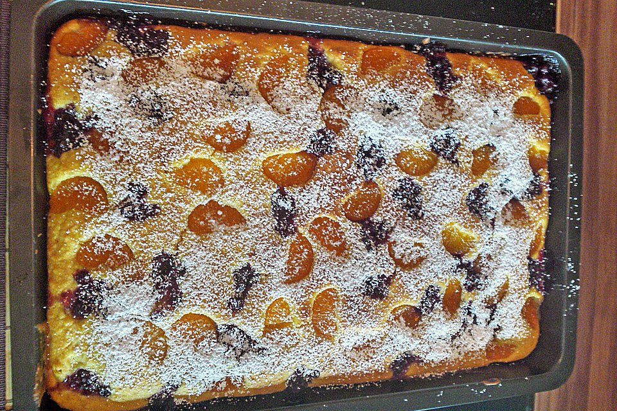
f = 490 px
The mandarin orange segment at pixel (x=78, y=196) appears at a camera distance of 13 inches.
